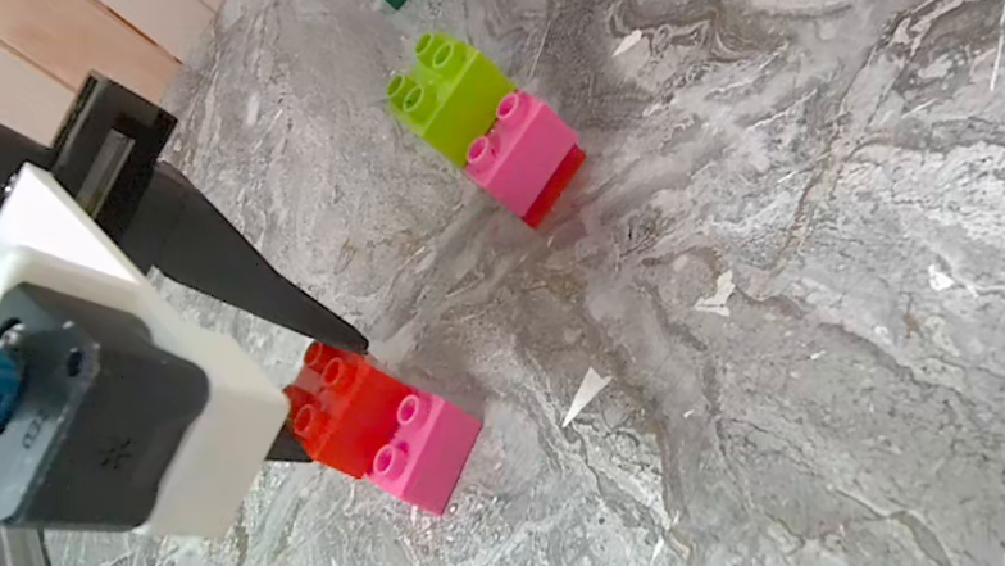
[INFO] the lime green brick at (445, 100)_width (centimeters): 3.3
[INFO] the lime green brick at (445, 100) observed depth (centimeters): 27.9
